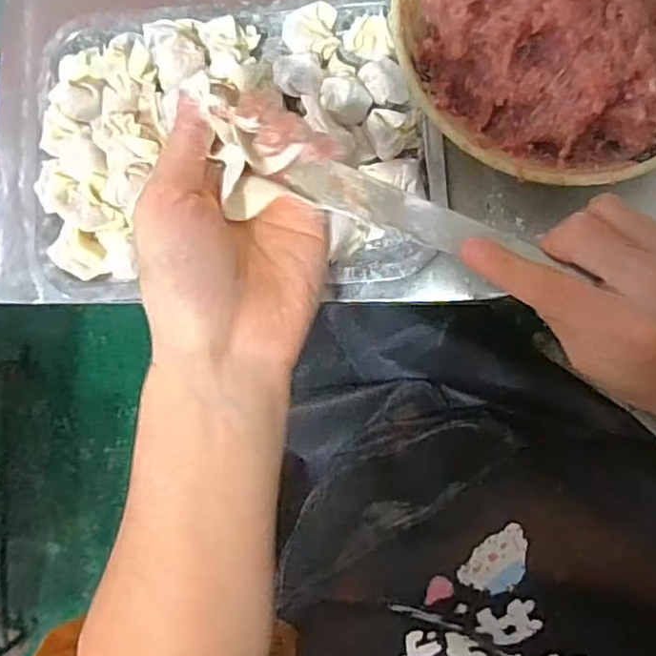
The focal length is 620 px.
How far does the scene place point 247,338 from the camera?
0.807ft

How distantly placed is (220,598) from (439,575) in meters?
0.153

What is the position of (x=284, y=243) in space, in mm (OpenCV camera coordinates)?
(-16, -38, 266)

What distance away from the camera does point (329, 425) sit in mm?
583

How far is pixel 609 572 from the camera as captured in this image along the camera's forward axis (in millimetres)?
309

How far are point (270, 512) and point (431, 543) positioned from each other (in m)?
0.151

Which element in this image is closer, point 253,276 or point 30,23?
point 253,276

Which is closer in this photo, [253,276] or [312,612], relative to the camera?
[253,276]

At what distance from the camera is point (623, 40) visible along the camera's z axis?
0.867ft

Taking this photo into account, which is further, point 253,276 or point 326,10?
point 326,10

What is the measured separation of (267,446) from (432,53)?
0.218m

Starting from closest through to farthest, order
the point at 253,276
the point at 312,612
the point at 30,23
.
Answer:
the point at 253,276
the point at 312,612
the point at 30,23

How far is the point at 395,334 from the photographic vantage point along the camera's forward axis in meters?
0.549

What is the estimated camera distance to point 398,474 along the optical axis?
44.2 centimetres

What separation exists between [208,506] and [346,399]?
0.316 m

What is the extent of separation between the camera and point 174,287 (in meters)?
0.235

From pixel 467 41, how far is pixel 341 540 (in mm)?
313

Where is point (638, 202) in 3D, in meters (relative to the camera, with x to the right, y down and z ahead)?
(0.194, -0.078, 0.350)

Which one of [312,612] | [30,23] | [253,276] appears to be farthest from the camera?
[30,23]

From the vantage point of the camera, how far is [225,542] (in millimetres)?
269

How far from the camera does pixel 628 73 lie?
0.877 feet

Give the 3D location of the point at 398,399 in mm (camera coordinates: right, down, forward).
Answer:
(67, 58, 551)

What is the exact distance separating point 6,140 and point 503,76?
0.335 meters
